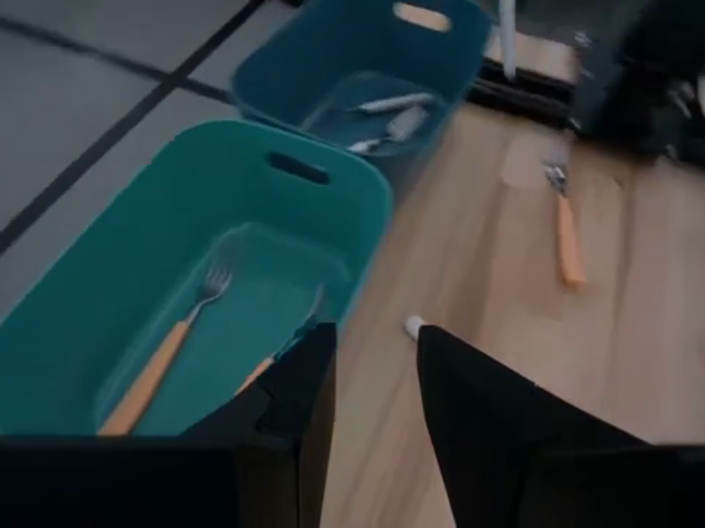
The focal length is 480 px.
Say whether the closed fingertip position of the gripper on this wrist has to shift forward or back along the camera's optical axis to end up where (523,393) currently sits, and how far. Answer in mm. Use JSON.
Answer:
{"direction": "back", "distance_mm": 38}

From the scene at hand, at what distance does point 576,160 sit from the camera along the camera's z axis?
1.820ft

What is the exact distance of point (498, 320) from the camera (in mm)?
434

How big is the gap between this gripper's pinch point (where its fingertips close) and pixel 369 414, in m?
0.289

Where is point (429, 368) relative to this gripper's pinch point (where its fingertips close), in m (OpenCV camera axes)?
(0.008, 0.001, -0.014)

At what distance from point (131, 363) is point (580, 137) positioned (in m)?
0.548

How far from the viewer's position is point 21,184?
5.211 feet

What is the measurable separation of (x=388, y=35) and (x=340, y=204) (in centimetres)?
28.7

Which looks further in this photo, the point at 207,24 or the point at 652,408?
the point at 207,24

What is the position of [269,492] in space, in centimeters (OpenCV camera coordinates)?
(-0.8, 2.2, 4.4)

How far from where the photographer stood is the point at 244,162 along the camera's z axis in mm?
414

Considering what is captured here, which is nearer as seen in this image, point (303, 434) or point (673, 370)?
point (303, 434)

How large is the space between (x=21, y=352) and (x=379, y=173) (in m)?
0.269

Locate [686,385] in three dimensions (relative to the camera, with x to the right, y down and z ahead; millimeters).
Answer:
(287, 104, 409)

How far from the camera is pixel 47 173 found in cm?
161.9

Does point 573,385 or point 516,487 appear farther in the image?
point 573,385

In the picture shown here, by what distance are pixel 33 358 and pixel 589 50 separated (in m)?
0.711

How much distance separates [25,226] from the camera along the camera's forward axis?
1491 millimetres

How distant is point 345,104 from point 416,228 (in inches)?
7.71

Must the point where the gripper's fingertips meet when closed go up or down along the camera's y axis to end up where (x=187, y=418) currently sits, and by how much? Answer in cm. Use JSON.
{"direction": "down", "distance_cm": 10.0}

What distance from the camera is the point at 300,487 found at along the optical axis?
0.199 ft

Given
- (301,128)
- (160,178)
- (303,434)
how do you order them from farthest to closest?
(301,128)
(160,178)
(303,434)

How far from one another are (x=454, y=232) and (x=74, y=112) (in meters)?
1.845

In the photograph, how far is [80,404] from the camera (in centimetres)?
34.7

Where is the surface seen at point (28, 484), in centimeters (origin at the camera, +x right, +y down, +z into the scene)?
(-2.4, 1.6, 3.4)

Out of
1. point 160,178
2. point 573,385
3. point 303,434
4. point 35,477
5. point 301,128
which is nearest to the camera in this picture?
point 35,477

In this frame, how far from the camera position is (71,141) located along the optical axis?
1.712 metres
